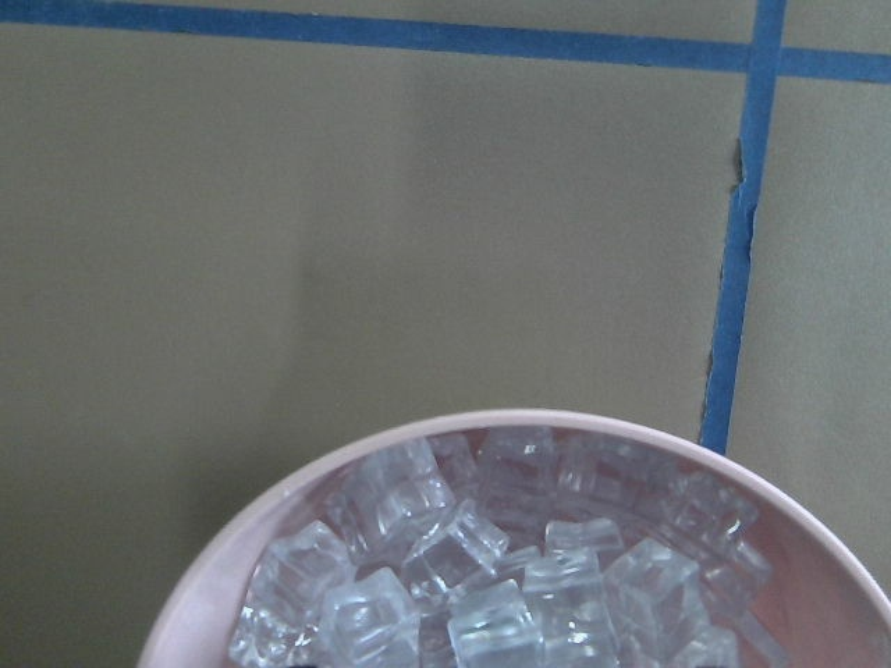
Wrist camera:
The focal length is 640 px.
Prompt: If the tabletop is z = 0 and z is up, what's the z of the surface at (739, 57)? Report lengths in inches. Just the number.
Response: 0.0

